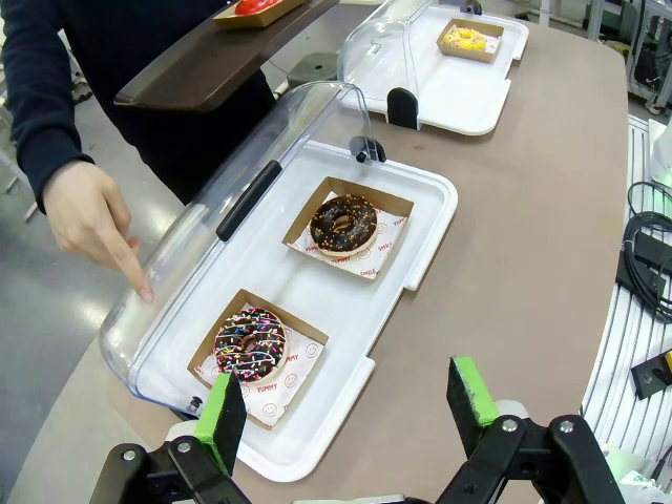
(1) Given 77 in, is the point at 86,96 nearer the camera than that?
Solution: no
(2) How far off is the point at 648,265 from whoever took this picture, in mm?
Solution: The point at 648,265 sits about 548 mm away.
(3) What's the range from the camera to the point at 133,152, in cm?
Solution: Estimated at 232.3 cm.
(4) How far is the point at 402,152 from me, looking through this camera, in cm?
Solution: The point at 402,152 sits about 59.8 cm away.
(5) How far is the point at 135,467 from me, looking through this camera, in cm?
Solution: Maybe 8.2 cm.
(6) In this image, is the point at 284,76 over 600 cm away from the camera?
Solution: no
